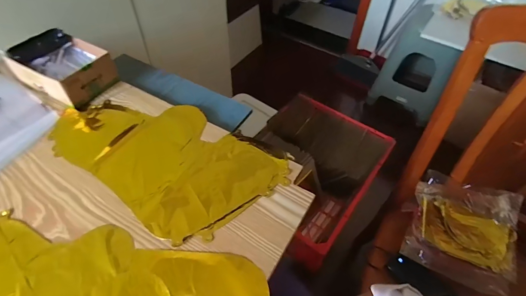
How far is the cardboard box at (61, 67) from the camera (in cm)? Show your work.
Edge pixels: (15, 45), (109, 87)
Actual span ≈ 22.3 cm
Span in pixels = √((109 − 15)² + (87 − 45)²) = 103 px
Focal length ≈ 290 px
Distance from the camera = focal length × actual span ÷ span in pixels = 290 × 22.3 ÷ 103 = 62.8 cm
